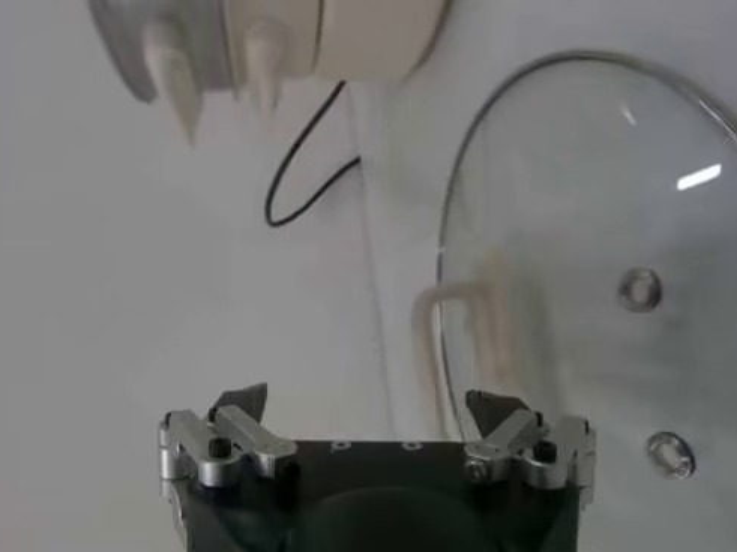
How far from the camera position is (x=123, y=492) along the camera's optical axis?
1.760 feet

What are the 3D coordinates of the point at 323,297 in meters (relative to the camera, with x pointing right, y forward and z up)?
(-0.057, 0.618, -0.027)

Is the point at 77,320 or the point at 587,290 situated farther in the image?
the point at 77,320

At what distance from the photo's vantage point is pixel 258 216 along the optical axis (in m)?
0.62

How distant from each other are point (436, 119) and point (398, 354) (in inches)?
10.28

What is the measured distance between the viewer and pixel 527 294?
257 mm

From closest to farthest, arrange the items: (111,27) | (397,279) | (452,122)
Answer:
(111,27)
(452,122)
(397,279)

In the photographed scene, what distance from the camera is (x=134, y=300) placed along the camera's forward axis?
0.57 metres

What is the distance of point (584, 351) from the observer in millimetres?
216

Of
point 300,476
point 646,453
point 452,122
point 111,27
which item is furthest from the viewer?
point 452,122

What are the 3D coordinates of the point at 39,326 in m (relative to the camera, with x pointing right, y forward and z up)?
(-0.382, 0.550, -0.058)

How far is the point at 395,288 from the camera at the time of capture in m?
0.53

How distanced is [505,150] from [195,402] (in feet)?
1.51

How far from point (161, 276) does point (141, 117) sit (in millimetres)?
203

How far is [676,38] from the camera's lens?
0.547 feet

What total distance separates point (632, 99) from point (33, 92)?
2.163 feet

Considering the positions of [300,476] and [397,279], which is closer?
[300,476]

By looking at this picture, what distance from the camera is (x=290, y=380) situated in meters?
0.59

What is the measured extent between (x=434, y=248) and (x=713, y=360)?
0.806 ft

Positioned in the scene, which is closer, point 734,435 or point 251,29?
point 734,435

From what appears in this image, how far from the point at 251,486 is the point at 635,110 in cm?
18.3

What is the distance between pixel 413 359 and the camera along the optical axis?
47.9 cm

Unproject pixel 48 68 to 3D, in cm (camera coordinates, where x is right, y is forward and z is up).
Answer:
(-39.4, 58.3, 25.6)
